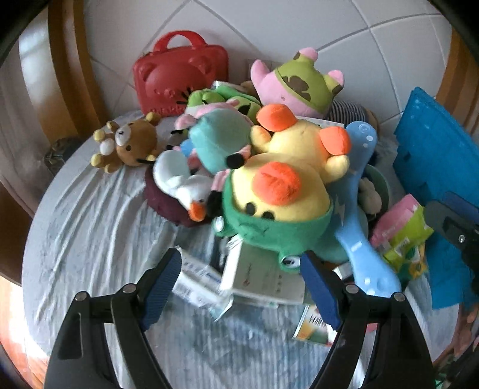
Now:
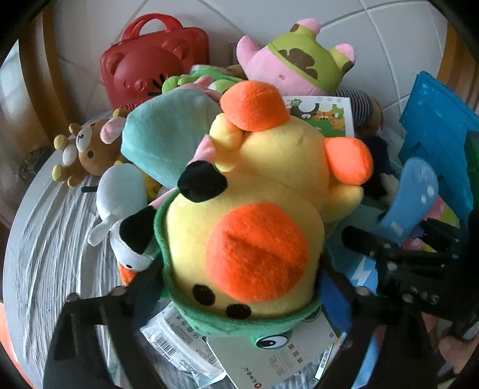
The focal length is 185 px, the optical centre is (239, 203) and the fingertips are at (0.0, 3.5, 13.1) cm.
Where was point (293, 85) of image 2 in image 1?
[291, 105]
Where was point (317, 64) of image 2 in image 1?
[310, 89]
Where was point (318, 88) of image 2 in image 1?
[311, 107]
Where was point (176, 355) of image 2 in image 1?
[193, 295]
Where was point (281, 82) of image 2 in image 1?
[282, 102]
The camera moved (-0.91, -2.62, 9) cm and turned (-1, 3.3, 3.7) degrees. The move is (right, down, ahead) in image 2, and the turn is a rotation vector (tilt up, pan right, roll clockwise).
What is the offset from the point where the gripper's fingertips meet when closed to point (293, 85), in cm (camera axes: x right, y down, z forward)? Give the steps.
Match in image 1: (291, 105)
Lens distortion: too large to triangulate
Estimated depth ≈ 22.7 cm
Right of the camera ≈ 8.2 cm
Down from the camera ≈ -17.6 cm
From the fingertips = (right, down, depth) − fingertips = (8.2, -17.6, 22.7) − (0.0, 3.5, 13.1) = (8.2, -21.1, 9.6) cm
Between the fingers? no
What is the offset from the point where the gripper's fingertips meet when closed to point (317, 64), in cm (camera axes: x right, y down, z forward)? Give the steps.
Match in image 1: (310, 89)
Lens distortion: too large to triangulate
Estimated depth ≈ 19.3 cm
Right of the camera ≈ 11.4 cm
Down from the camera ≈ -20.1 cm
From the fingertips = (right, down, depth) − fingertips = (11.4, -20.1, 19.3) − (0.0, 3.5, 13.1) = (11.4, -23.6, 6.2) cm
Between the fingers? no
